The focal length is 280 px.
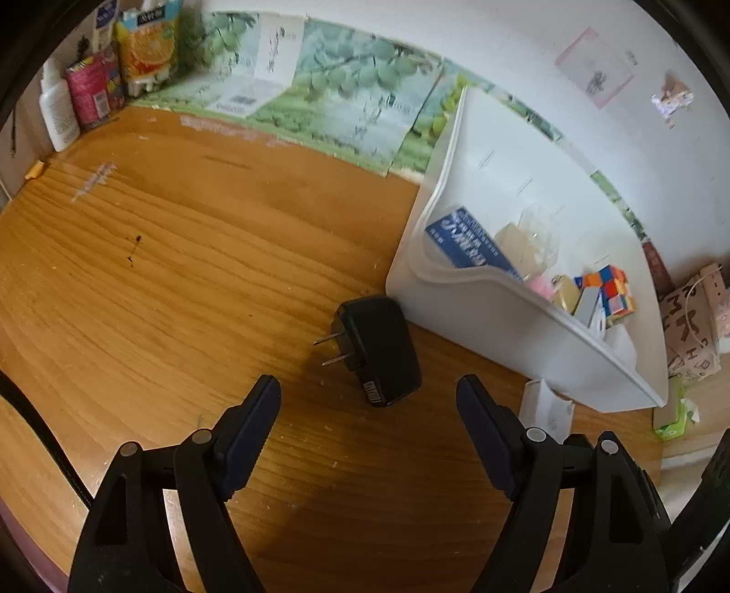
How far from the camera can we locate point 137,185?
0.514 feet

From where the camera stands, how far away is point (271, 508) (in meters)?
0.116

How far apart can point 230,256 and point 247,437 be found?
0.123m

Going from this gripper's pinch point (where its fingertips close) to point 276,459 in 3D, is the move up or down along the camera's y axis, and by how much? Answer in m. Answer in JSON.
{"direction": "down", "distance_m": 0.047}

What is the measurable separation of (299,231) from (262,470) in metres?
0.152

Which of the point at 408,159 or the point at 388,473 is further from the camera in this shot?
the point at 408,159

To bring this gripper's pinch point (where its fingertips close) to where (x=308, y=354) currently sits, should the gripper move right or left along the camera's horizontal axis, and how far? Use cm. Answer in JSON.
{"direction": "left", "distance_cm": 3.2}

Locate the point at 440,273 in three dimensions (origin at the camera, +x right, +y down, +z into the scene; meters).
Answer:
(0.032, -0.014, 0.119)

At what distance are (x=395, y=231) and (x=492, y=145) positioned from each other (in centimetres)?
17.6

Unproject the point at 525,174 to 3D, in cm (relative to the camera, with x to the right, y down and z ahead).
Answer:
(18.9, -15.5, 26.7)

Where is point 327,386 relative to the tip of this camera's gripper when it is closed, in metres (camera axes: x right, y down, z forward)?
(-0.021, 0.011, 0.021)

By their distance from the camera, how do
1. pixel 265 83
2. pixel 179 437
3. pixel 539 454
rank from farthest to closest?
pixel 265 83, pixel 179 437, pixel 539 454

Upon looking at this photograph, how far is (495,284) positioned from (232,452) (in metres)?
0.114

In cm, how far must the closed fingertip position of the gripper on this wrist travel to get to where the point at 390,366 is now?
1.8

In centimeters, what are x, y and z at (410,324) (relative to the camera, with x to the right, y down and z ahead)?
(2.9, 1.2, 18.2)

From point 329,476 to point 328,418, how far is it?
34 millimetres

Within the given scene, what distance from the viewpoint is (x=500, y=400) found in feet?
0.598

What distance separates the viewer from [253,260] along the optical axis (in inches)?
6.54

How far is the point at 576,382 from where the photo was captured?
0.552ft

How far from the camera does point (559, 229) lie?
0.985ft

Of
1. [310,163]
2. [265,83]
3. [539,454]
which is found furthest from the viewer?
[265,83]

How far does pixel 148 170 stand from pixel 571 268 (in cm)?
46.1

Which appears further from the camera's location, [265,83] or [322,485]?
[265,83]

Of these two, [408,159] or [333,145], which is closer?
[333,145]

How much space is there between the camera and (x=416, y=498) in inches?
5.49

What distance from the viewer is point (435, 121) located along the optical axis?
0.261 m

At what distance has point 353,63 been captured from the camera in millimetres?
218
